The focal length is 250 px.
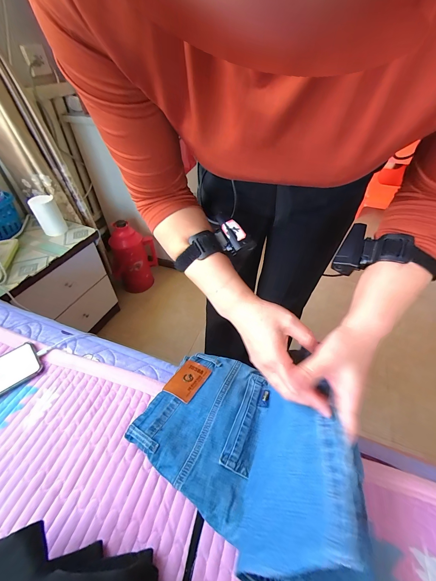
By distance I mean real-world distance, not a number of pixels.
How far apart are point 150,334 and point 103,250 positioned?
0.446m

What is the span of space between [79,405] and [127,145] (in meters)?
0.394

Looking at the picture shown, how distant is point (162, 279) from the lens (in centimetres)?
137.7

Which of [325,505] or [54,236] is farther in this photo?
[54,236]

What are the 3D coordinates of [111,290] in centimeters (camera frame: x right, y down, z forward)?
(-46.6, -0.1, 109.7)

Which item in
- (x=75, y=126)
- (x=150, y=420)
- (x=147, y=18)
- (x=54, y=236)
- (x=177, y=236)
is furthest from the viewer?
(x=75, y=126)

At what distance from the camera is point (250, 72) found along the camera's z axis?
0.182m

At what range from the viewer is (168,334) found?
3.754 ft

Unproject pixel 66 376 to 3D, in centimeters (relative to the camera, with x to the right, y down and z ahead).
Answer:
(-26.9, 15.3, 44.6)

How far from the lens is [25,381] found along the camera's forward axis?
438mm

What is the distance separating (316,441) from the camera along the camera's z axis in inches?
10.57

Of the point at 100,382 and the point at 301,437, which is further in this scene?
the point at 100,382

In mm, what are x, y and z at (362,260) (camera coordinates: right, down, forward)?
(188, -40, 327)

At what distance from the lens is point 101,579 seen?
0.232 meters

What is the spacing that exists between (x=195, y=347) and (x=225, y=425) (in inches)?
28.69

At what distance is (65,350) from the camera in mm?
489

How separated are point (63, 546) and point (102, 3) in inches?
20.45

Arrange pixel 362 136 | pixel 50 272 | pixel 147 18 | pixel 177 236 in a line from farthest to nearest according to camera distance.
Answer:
pixel 50 272, pixel 177 236, pixel 362 136, pixel 147 18

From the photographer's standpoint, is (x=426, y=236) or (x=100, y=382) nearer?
(x=426, y=236)

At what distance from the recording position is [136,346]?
3.512 feet

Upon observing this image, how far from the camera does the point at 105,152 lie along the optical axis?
1224 mm

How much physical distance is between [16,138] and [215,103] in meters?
0.946

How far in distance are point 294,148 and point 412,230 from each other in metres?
0.183
